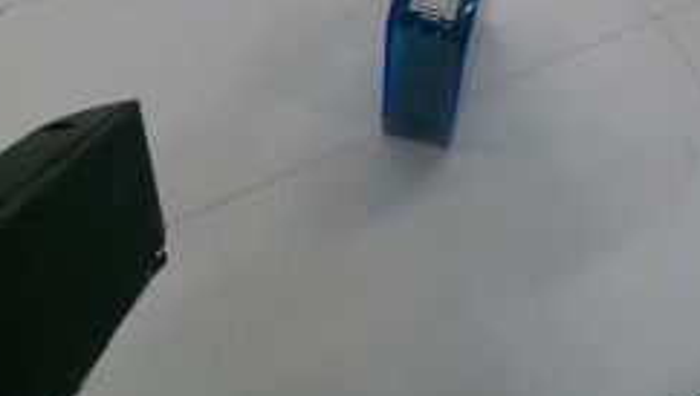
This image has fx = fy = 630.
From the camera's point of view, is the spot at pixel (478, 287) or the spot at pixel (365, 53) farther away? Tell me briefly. The spot at pixel (365, 53) is deeper.
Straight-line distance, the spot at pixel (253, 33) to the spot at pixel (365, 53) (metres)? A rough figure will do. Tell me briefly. Roughly 0.04 metres.
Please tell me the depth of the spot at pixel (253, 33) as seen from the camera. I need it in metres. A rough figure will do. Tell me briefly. About 0.20 metres from the camera.
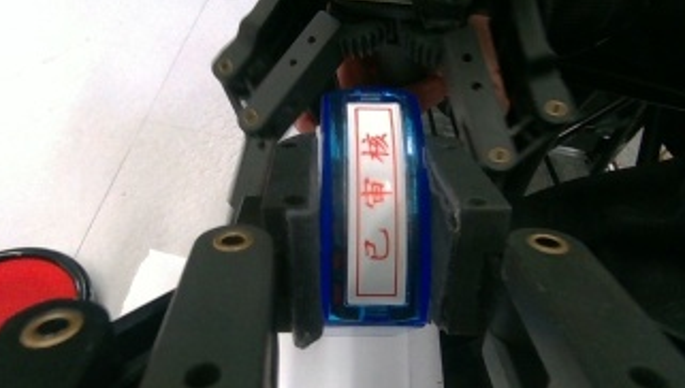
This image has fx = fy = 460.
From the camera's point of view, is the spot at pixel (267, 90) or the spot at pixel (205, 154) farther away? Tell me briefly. The spot at pixel (205, 154) is deeper.
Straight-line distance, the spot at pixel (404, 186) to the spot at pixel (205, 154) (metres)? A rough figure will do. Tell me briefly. Roughly 0.24 metres.
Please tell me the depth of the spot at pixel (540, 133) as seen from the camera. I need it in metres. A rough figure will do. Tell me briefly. About 0.15 metres from the camera.
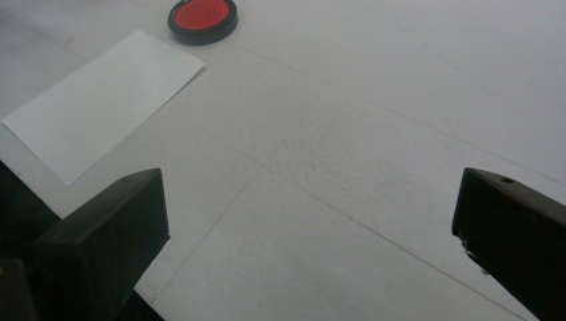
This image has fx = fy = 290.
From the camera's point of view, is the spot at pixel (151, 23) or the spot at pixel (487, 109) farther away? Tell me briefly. The spot at pixel (151, 23) is deeper.
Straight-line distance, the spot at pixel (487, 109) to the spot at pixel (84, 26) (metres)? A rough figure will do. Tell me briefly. Roughly 0.39 metres.
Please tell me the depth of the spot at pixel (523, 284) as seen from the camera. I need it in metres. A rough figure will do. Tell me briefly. About 0.07 metres from the camera.
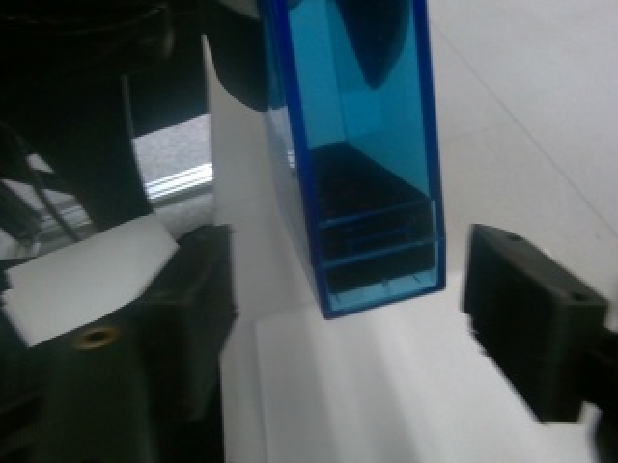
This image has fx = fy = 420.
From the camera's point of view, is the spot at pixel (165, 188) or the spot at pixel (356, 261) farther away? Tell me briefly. The spot at pixel (165, 188) is deeper.
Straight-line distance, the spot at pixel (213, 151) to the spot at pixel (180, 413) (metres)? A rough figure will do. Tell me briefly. Roughly 0.25 metres.
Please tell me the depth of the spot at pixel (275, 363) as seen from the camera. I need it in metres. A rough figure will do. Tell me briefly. About 0.20 metres from the camera.
